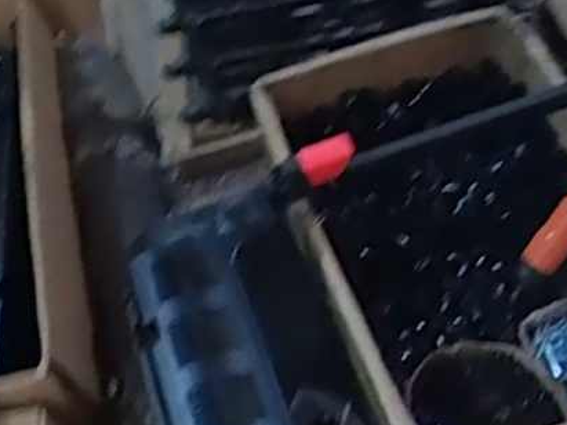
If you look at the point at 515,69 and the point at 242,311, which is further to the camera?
the point at 515,69

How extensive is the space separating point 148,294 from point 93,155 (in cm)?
23.3

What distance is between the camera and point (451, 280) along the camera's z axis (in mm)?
988

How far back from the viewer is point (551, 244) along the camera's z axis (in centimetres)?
91.1

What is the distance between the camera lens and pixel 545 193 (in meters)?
0.989

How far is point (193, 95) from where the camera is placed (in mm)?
1994

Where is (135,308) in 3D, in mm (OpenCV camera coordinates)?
(-140, 91, 802)

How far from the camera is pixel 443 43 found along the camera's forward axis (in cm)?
104.7

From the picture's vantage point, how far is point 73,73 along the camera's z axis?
1040 millimetres

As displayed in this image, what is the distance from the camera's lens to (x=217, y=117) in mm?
2008

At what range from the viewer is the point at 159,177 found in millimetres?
966

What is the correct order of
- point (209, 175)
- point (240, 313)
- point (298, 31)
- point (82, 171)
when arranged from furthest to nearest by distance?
point (298, 31)
point (209, 175)
point (82, 171)
point (240, 313)

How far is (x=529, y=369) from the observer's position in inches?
34.56

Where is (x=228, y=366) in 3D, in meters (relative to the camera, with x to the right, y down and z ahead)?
(-0.049, 0.136, 0.749)

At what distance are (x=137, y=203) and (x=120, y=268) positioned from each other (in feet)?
0.294

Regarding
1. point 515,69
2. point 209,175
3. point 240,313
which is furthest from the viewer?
point 209,175

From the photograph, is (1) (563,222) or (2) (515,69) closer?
(1) (563,222)

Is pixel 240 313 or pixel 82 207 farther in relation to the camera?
pixel 82 207

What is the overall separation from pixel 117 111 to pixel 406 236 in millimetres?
378

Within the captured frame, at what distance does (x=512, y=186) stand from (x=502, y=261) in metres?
0.093

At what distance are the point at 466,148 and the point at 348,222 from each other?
0.175 metres

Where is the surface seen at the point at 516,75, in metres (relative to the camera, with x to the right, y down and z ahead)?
(0.311, -0.183, 1.133)

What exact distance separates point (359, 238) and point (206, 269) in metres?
0.256
